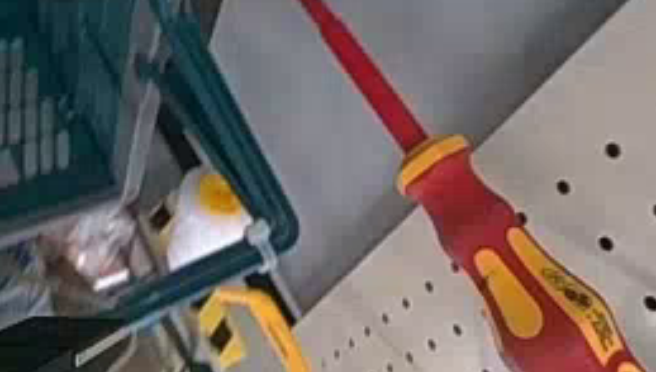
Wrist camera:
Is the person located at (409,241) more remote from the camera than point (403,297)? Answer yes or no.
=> I can't find the person in this picture.
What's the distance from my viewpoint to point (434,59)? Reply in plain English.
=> That's 30.5 centimetres.
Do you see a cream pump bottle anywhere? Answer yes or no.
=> no
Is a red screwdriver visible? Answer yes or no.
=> yes
